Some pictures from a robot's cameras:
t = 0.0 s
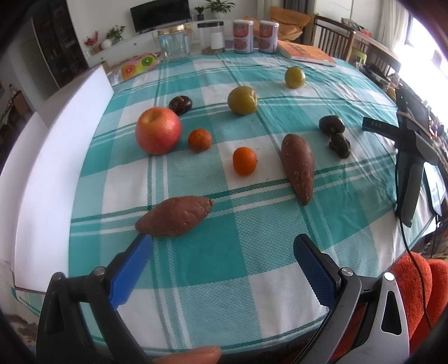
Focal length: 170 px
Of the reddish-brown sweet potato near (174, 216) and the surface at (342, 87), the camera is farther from the surface at (342, 87).
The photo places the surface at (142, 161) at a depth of 23 centimetres.
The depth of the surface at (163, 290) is 15 centimetres.
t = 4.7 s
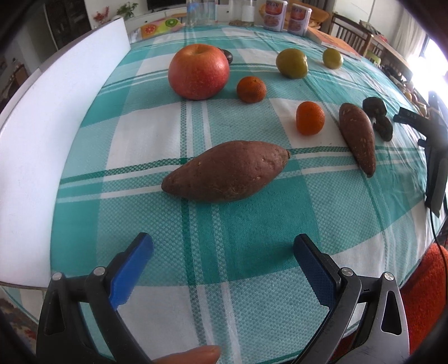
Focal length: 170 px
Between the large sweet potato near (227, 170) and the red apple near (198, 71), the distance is 10 centimetres.
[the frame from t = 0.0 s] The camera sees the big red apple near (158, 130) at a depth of 19 centimetres.
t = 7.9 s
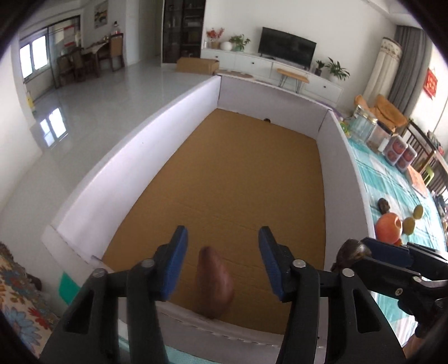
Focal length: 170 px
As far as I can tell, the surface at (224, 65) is 225 centimetres from the camera.
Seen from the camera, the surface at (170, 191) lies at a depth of 25 centimetres.
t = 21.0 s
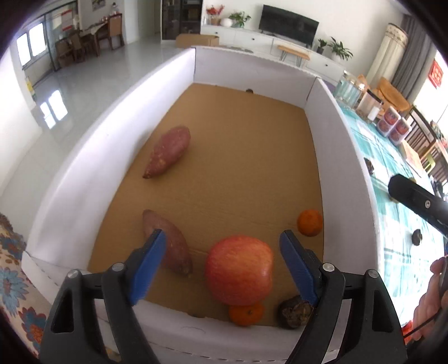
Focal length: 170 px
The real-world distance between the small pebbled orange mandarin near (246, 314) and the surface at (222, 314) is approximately 3 centimetres.
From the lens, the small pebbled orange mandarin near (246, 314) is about 12 centimetres away.
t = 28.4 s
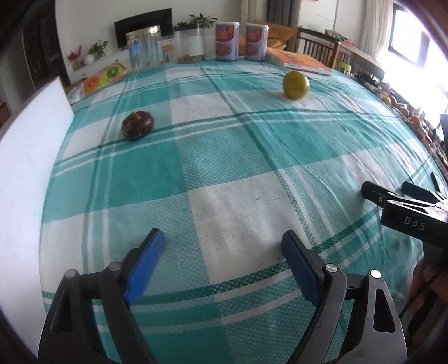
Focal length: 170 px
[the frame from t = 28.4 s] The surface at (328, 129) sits 20 centimetres from the camera.
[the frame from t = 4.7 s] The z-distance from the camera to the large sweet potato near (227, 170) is 10 centimetres.
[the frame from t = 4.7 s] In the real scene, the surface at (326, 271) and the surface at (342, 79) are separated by 35 centimetres, point to point.
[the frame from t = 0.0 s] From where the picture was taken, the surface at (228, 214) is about 18 centimetres away.
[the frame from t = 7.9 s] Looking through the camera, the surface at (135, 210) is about 22 centimetres away.
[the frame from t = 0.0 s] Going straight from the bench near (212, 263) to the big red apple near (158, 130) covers 16 centimetres.
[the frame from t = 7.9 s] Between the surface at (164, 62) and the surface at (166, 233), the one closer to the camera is the surface at (166, 233).
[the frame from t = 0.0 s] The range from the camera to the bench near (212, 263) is 16 centimetres.
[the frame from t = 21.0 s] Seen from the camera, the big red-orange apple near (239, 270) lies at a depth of 12 centimetres.
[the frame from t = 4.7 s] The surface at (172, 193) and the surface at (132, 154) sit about 6 centimetres from each other.
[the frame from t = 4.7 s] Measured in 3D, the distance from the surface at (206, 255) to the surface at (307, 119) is 14 centimetres.
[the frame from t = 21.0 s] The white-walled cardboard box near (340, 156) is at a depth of 19 centimetres.
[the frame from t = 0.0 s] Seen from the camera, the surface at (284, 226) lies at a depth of 17 centimetres.
